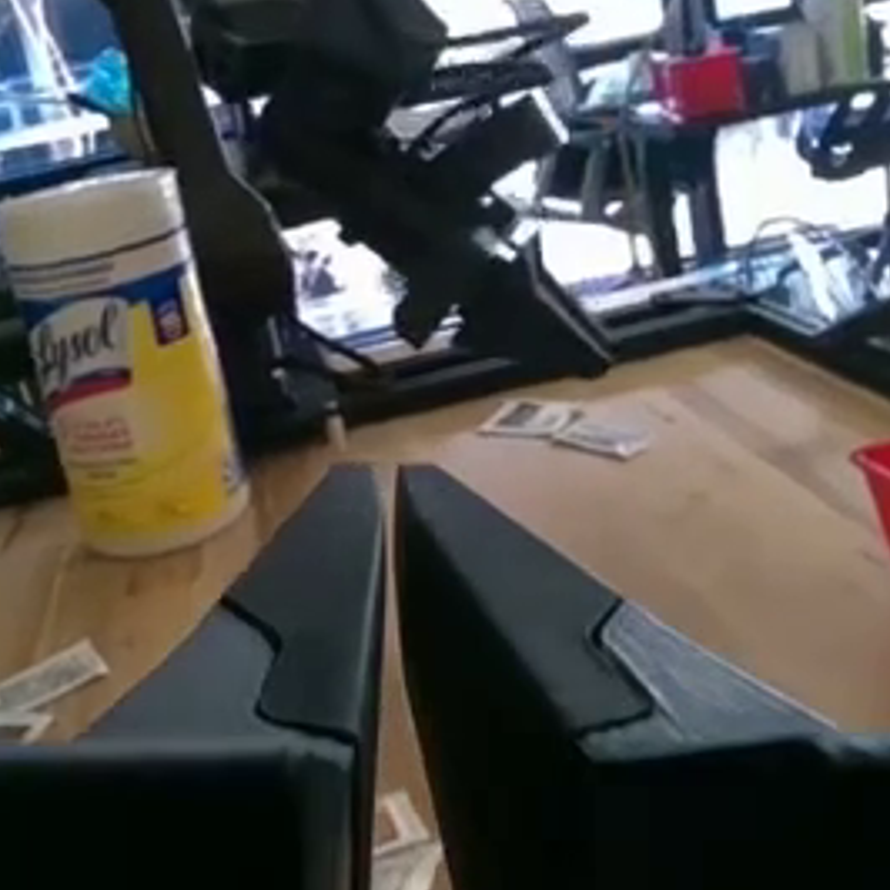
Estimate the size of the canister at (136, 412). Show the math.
Real size ≈ 21.3 cm
Edge pixels: (79, 181), (170, 548)
Apparent size = √((170 − 79)² + (548 − 181)²) = 378 px
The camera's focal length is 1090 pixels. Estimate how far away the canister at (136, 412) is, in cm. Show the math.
Distance = focal length × real size ÷ apparent size = 1090 × 21.3 ÷ 378 = 61.4 cm
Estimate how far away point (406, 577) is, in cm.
9.4
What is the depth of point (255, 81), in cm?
54.5
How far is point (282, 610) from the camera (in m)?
0.073
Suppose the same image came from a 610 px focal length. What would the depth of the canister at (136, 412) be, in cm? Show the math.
Distance = focal length × real size ÷ apparent size = 610 × 21.3 ÷ 378 = 34.4 cm
